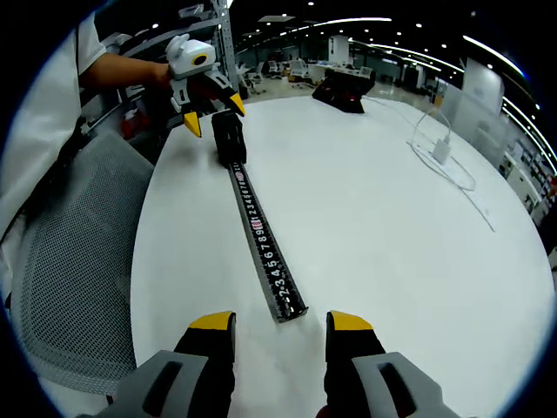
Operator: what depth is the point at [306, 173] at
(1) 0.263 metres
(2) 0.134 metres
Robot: 1
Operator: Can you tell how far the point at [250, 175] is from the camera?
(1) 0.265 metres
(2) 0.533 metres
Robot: 1
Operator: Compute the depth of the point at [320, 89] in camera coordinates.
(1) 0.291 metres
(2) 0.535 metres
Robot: 2
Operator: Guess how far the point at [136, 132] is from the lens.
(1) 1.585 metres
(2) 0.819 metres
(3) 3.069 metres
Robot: 2
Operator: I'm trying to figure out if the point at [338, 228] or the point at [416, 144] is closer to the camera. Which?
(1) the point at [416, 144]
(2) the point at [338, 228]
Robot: 2
